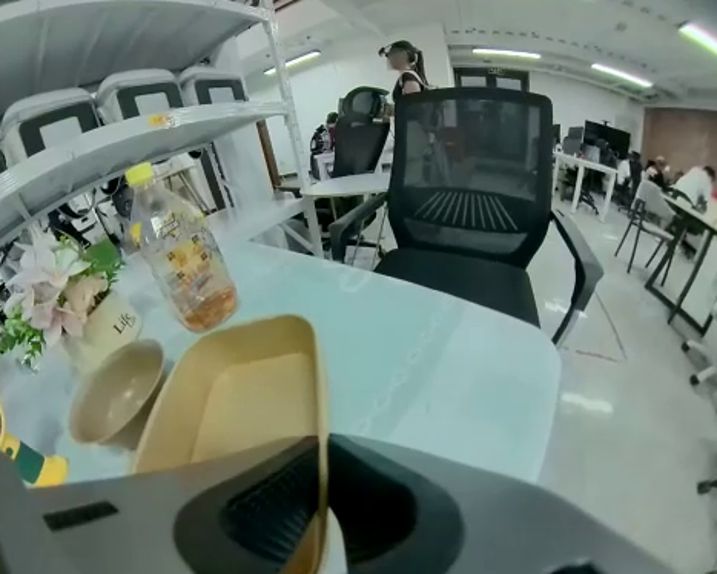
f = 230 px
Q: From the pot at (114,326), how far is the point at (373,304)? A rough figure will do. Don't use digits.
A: thirty-five centimetres
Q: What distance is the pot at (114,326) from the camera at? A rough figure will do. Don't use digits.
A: twenty-one centimetres
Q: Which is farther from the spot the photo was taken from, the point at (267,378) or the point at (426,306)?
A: the point at (426,306)
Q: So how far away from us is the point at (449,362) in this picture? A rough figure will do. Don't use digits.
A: nineteen centimetres
